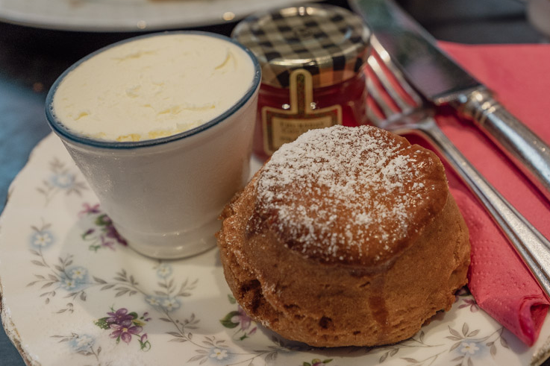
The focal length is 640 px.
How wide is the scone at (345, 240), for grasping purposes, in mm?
The scone at (345, 240): about 61 mm.
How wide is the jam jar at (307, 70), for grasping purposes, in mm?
The jam jar at (307, 70): about 47 mm.
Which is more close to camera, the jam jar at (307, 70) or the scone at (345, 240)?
The scone is closer to the camera.
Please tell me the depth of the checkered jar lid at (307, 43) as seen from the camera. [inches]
Looks like 8.5 in.
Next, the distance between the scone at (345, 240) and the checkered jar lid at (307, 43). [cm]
My estimate is 8.7 cm.
